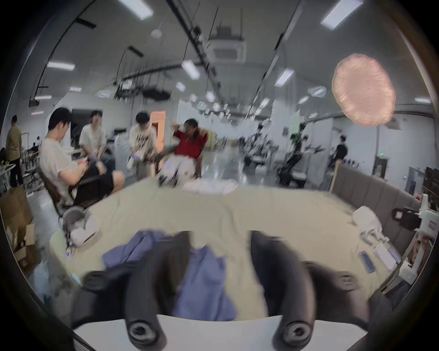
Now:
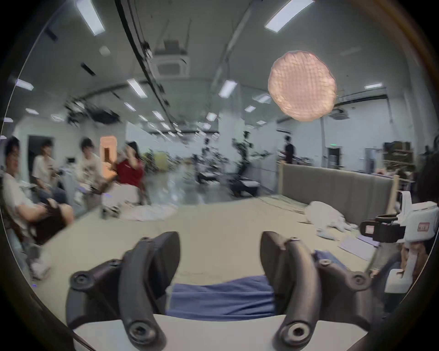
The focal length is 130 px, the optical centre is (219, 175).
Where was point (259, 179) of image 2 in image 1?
[307, 173]
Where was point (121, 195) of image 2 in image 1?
[181, 166]
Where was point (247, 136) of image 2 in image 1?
[303, 129]
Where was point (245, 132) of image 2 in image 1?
[302, 125]
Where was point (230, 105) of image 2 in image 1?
[285, 94]
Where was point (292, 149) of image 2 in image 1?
[345, 150]
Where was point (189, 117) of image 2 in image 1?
[241, 101]
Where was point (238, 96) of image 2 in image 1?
[293, 87]
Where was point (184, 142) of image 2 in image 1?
[233, 124]
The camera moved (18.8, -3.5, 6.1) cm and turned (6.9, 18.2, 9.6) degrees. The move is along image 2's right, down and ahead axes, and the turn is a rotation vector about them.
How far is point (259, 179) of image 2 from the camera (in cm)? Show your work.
In image 1: (307, 173)
Lens distortion: too large to triangulate
Estimated depth ≈ 385.8 cm
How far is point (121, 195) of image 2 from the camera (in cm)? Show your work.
In image 1: (181, 166)
Lens distortion: too large to triangulate
Estimated depth ≈ 103.1 cm
